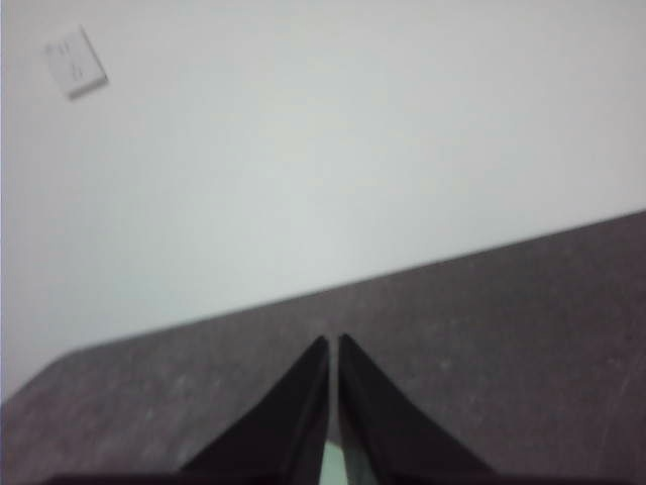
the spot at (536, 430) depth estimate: 0.407 metres
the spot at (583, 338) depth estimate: 0.492 metres
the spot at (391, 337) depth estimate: 0.620 metres
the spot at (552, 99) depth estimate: 0.661 metres
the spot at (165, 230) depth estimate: 0.833 metres
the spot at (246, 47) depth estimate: 0.708 metres
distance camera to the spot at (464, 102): 0.683 metres
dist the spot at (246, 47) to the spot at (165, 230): 0.352 metres
